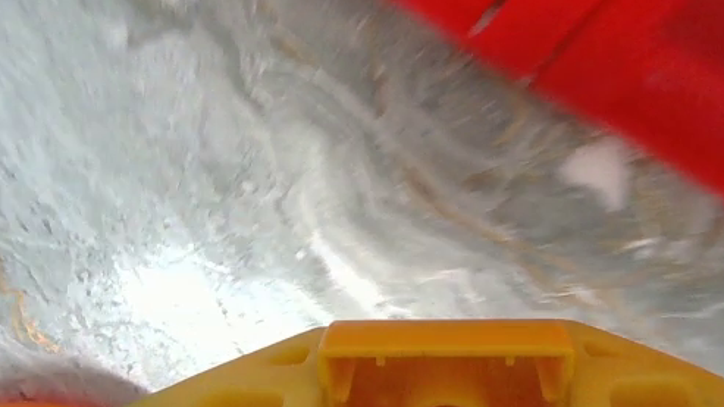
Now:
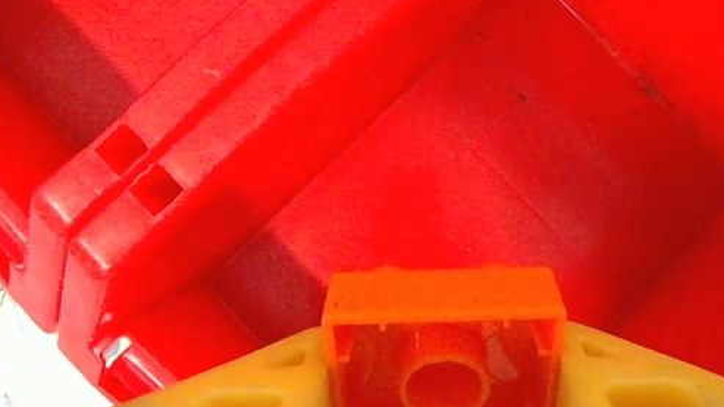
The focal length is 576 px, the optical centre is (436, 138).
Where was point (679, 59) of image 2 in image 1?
out of view
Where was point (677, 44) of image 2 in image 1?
out of view
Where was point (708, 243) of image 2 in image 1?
out of view
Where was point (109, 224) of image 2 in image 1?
out of view
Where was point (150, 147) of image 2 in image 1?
out of view
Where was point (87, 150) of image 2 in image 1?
out of view
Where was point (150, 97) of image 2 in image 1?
out of view
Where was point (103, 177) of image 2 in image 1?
out of view
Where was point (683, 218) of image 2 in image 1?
out of view
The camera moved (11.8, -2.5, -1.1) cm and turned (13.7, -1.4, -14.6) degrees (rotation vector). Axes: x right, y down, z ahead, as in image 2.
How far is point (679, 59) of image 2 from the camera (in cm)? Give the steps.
In image 1: out of view, so can't triangulate
Estimated depth: about 15.9 cm
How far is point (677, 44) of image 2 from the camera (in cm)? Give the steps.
In image 1: out of view, so can't triangulate
Estimated depth: about 15.4 cm
